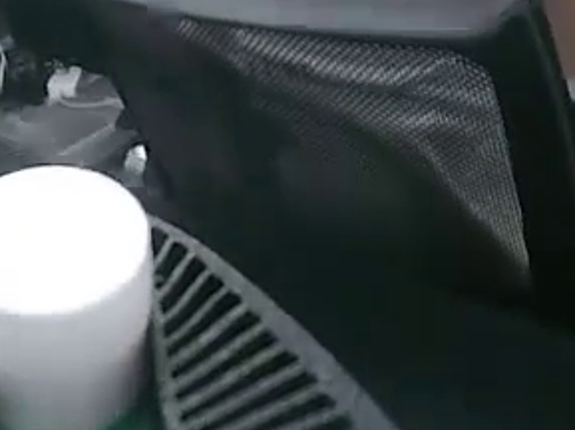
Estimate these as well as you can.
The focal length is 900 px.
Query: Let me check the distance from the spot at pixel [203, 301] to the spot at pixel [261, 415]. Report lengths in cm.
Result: 1.8 cm.
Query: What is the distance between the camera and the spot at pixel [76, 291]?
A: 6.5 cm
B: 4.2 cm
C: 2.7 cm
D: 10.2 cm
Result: D
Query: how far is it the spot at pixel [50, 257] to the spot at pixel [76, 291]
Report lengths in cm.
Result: 0.6 cm.
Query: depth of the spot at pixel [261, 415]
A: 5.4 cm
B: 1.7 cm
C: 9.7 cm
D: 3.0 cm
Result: C
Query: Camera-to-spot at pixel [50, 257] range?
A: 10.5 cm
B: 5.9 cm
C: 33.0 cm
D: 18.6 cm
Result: A
